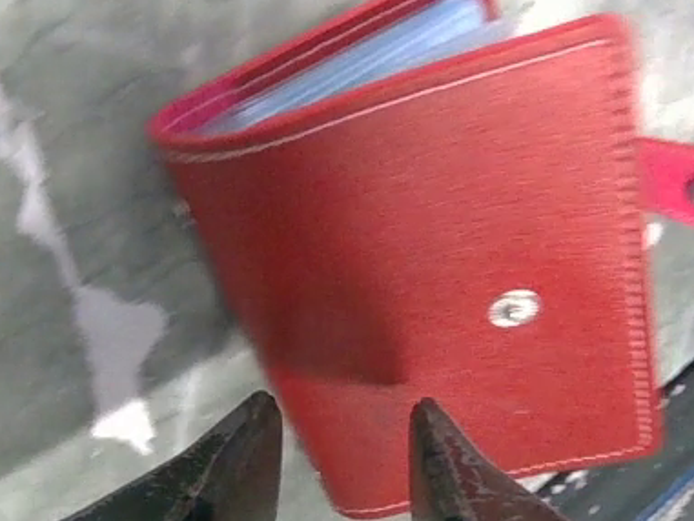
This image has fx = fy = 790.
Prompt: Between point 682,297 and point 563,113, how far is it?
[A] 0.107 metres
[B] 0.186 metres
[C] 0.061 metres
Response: [B]

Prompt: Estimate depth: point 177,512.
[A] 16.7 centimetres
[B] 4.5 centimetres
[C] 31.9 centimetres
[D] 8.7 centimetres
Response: [D]

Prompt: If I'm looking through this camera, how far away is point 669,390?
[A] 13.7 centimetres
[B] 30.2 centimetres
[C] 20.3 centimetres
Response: [B]

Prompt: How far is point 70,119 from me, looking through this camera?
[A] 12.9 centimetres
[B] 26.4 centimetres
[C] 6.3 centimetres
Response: [A]

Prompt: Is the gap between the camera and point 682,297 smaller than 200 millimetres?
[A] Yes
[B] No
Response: [B]

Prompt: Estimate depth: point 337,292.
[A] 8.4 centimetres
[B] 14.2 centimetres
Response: [B]

